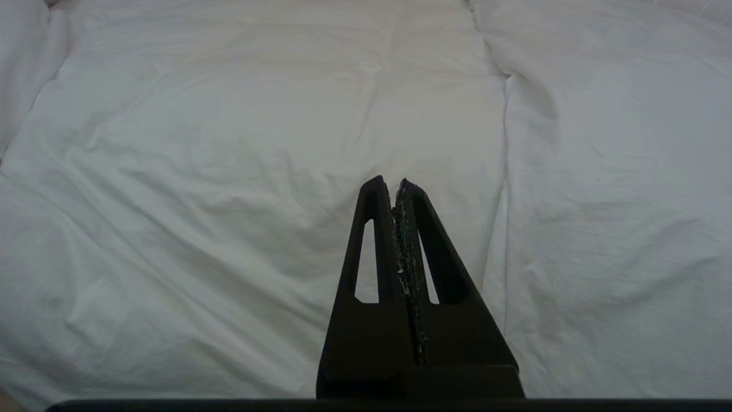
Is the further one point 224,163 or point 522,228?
point 224,163

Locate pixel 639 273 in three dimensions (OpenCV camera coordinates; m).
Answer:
(0.254, 0.063, 0.343)

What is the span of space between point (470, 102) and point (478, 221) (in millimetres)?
169

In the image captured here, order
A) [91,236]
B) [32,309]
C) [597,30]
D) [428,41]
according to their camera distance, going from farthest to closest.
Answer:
[428,41]
[597,30]
[91,236]
[32,309]

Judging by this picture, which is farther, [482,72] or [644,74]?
[482,72]

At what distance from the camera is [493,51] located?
632 mm

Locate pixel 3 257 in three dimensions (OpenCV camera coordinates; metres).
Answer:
(-0.356, 0.050, 0.355)

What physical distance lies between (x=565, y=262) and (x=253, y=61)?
0.52m

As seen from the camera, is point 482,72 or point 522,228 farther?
point 482,72

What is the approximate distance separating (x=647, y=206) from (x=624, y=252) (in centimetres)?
4.7

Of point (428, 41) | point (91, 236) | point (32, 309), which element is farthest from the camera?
point (428, 41)

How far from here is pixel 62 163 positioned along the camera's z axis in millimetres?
428

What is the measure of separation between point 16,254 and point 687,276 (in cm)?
63.8

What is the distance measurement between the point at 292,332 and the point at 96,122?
1.162 ft

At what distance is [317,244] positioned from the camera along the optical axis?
16.74 inches

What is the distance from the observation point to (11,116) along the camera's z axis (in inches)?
17.85

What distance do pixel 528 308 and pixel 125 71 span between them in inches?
24.02

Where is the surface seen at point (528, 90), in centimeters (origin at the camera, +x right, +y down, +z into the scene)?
(20.0, -14.6, 46.1)

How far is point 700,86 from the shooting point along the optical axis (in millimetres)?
394

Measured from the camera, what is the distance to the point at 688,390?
334 millimetres

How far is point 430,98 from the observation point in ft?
1.59

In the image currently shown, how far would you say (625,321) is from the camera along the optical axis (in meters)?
0.35

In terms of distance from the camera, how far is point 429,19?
2.866ft
